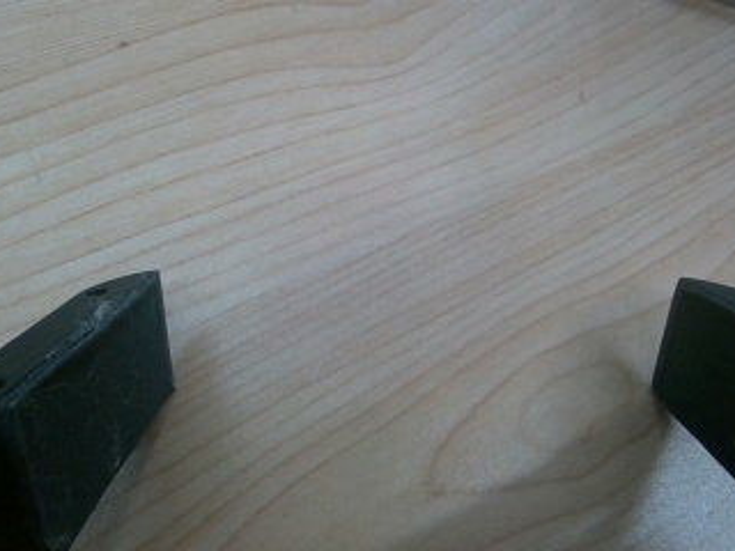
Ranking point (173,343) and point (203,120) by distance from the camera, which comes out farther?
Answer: Point (203,120)
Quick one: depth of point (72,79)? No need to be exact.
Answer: ~128 mm
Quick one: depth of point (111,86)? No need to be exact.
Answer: ~128 mm
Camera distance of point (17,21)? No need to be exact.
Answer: ~137 mm
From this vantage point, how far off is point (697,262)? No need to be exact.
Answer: ~110 mm
